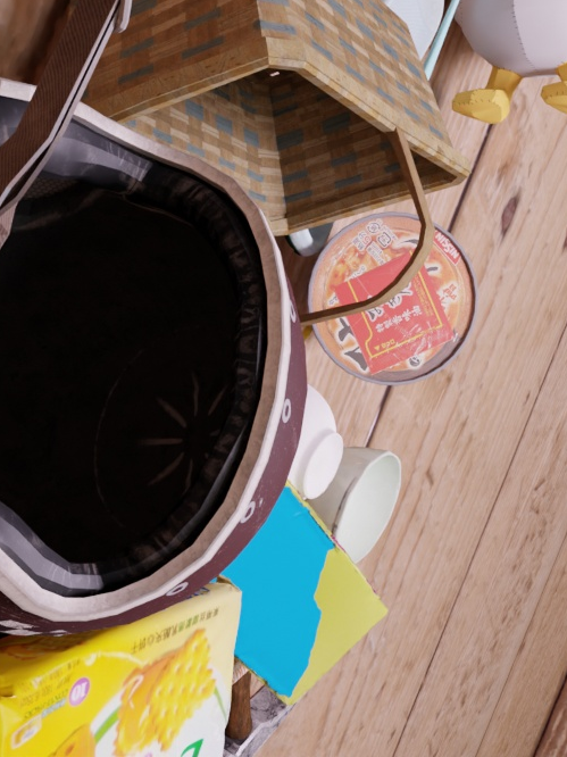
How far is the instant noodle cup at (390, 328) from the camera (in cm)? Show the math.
Endpoints: (391, 212), (391, 385)
Actual span ≈ 13.3 cm
Span in pixels = 385 - 212 = 173 px
Focal length ≈ 1040 px
Distance = focal length * actual span / span in pixels = 1040 * 13.3 / 173 = 80.0 cm
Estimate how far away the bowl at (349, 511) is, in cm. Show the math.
Endpoints: (397, 455), (337, 544)
Actual span ≈ 10.1 cm
Span in pixels = sqrt((397 - 337)^2 + (544 - 455)^2) = 107 px
Distance = focal length * actual span / span in pixels = 1040 * 10.1 / 107 = 98.2 cm
